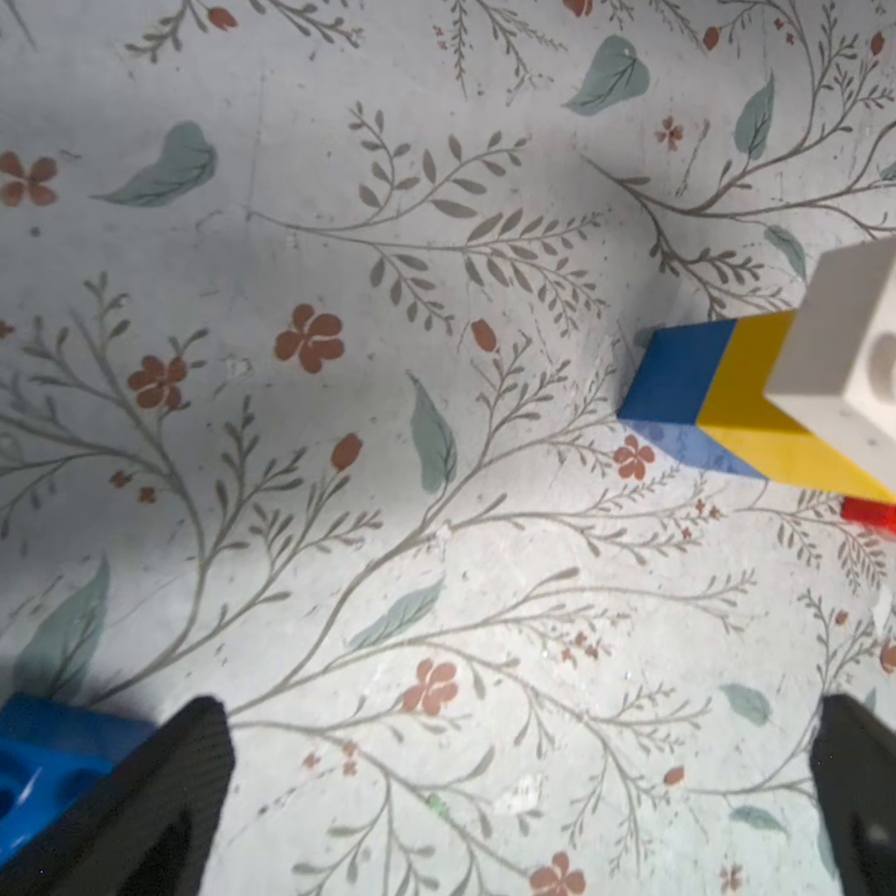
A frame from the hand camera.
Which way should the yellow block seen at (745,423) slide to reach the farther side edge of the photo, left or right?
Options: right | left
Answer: left
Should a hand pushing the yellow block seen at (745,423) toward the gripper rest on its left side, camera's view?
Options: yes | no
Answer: no
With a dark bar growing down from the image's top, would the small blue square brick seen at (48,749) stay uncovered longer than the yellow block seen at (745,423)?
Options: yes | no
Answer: yes
